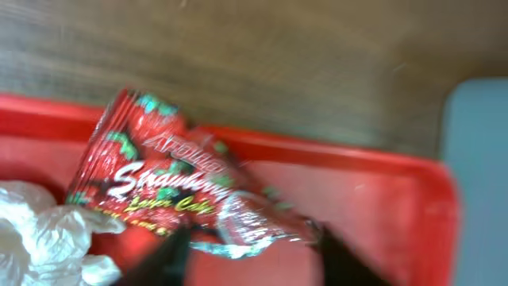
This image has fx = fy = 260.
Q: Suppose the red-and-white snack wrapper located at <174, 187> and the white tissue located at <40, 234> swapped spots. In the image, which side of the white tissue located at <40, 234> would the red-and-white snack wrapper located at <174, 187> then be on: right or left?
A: left
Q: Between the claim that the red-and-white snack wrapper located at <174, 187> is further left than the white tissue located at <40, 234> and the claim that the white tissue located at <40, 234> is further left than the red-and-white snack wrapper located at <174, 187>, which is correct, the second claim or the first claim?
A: the second claim
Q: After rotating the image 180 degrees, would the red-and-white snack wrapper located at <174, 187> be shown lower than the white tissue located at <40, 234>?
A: yes
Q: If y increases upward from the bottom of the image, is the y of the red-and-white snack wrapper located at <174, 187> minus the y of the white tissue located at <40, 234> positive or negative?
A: positive
